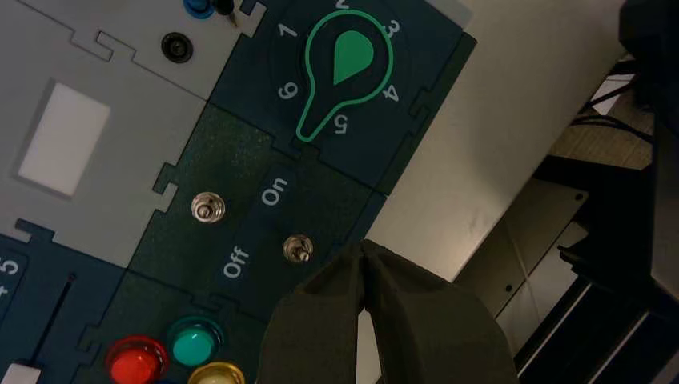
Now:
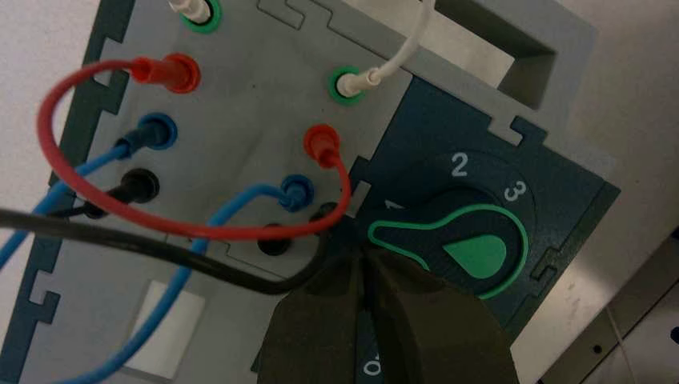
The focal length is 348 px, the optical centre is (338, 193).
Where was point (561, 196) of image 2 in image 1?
[429, 40]
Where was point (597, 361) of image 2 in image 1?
[508, 297]
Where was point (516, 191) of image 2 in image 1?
[391, 29]
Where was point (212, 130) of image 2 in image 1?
out of view
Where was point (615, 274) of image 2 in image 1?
[508, 185]
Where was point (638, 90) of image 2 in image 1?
[517, 15]
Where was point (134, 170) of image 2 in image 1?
out of view
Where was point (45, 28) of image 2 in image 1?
out of view
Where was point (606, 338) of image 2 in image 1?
[515, 276]
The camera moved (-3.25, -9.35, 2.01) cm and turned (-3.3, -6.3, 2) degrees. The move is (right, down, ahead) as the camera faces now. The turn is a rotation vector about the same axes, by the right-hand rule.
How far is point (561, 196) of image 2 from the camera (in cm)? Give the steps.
In image 1: (429, 40)
Lens distortion: small
Corrected for the turn = (429, 40) rotated by (3.3, 6.3, -2) degrees = (468, 5)
Shift in y = 5 - 196 = -191 px
Pixels from centre = 5 - 193 = -188 px
Depth = (focal length * move down - pixels from centre * move ahead) / shift = (348 * (-9.35) - (-188) * 2.01) / (-191) = (-3253.8 - (-377.88)) / (-191) = -2875.92 / (-191) = 15.1 cm
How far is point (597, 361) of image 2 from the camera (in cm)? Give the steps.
In image 1: (508, 297)
Lens distortion: small
Corrected for the turn = (508, 297) rotated by (3.3, 6.3, -2) degrees = (559, 274)
Shift in y = 274 - 361 = -87 px
Pixels from centre = 274 - 193 = 81 px
Depth = (focal length * move down - pixels from centre * move ahead) / shift = (348 * (-9.35) - 81 * 2.01) / (-87) = (-3253.8 - 162.81) / (-87) = -3416.61 / (-87) = 39.3 cm
